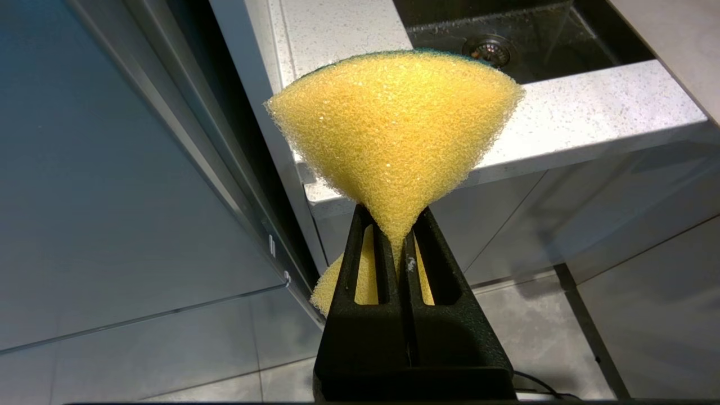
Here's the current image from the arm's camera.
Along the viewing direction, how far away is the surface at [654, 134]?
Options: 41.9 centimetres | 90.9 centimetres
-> 41.9 centimetres
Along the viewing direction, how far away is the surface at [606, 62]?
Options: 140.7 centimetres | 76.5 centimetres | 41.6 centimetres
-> 76.5 centimetres
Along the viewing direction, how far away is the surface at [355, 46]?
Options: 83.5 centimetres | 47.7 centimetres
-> 47.7 centimetres
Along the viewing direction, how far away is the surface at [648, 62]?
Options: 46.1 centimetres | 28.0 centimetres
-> 46.1 centimetres
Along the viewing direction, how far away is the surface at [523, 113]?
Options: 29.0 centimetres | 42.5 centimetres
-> 42.5 centimetres
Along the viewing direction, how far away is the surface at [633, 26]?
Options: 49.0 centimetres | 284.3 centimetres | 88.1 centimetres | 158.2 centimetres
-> 49.0 centimetres
